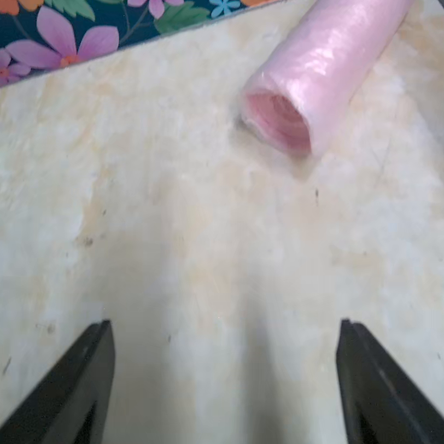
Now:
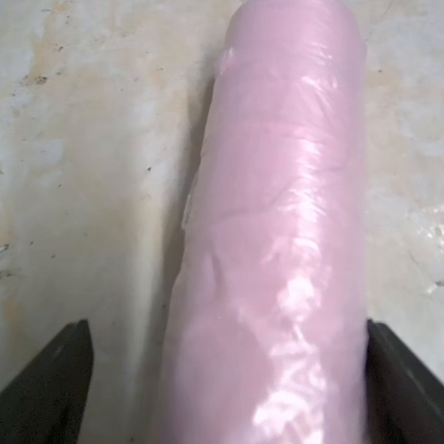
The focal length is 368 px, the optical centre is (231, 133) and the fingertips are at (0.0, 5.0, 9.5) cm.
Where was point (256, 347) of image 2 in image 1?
out of view
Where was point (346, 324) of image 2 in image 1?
out of view
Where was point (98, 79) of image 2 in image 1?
[132, 245]
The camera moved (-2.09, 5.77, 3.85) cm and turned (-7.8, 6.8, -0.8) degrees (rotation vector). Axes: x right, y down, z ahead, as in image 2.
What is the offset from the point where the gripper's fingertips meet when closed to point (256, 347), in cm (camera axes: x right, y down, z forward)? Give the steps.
In image 1: out of view, so can't triangulate
Depth by eye: about 7.3 cm
Right of the camera: about 0.5 cm
Down from the camera: about 4.0 cm
From the fingertips = (right, down, depth) - fingertips = (0.5, 4.0, 7.3) - (0.0, 5.0, 9.5) = (0.5, -1.0, -2.2) cm
Between the fingers? no
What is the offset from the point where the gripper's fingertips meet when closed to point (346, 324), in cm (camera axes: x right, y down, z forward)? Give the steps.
In image 1: out of view, so can't triangulate
Depth by eye: about 8.2 cm
Right of the camera: about 2.6 cm
Down from the camera: about 4.0 cm
From the fingertips = (right, down, depth) - fingertips = (2.6, 4.0, 8.2) - (0.0, 5.0, 9.5) = (2.6, -1.0, -1.3) cm
Between the fingers? maybe
